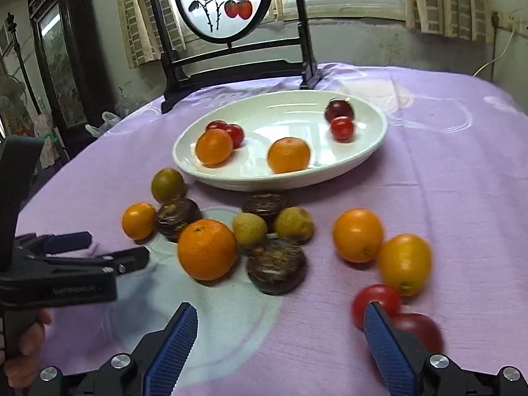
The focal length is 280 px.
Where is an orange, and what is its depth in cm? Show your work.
Pixel: (358, 231)
Edge pixels: (358, 208), (358, 263)
Size in pixels = 263 - 208 = 55 px
True size ≈ 3.7 cm
Depth = focal length * true size / size in pixels = 280 * 3.7 / 55 = 18.8 cm
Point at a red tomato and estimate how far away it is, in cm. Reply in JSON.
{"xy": [382, 294], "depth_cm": 14.5}
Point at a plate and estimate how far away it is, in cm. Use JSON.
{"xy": [271, 117], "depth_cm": 38.4}
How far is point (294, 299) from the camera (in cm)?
17.9
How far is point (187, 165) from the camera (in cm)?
28.4
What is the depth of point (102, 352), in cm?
16.3
